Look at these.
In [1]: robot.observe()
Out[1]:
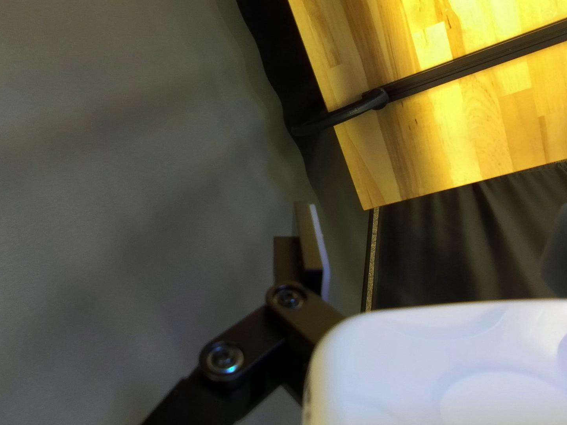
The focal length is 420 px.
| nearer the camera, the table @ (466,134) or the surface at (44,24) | The surface at (44,24) |
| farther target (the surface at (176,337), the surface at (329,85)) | The surface at (329,85) |
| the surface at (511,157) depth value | 550 mm |
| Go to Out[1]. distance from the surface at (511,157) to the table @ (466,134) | 64 mm |
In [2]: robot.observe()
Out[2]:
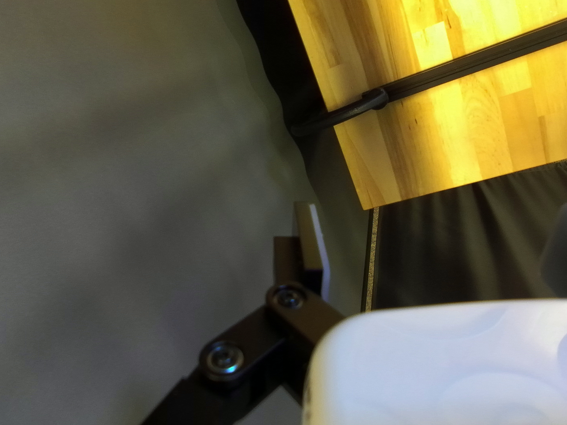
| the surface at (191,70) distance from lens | 492 mm |
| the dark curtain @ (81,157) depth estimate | 319 mm |
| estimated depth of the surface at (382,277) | 647 mm |
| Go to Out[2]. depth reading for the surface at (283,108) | 640 mm |
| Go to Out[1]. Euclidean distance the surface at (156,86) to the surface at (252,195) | 166 mm |
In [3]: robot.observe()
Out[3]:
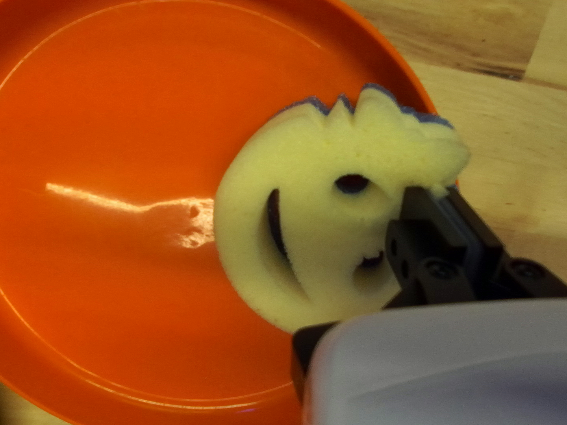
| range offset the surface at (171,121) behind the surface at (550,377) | 123 mm |
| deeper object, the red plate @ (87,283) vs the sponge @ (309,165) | The red plate |
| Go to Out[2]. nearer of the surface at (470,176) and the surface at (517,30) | The surface at (517,30) |
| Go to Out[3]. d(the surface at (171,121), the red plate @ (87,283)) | 100 mm |
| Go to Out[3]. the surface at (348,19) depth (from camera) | 163 mm |
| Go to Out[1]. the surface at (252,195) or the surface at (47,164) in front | The surface at (47,164) |
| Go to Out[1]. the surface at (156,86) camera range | 426 mm |
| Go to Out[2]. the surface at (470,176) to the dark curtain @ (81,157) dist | 479 mm |
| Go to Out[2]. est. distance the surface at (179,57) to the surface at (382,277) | 423 mm |
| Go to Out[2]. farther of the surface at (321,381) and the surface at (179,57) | The surface at (179,57) |
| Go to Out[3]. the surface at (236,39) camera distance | 180 mm |
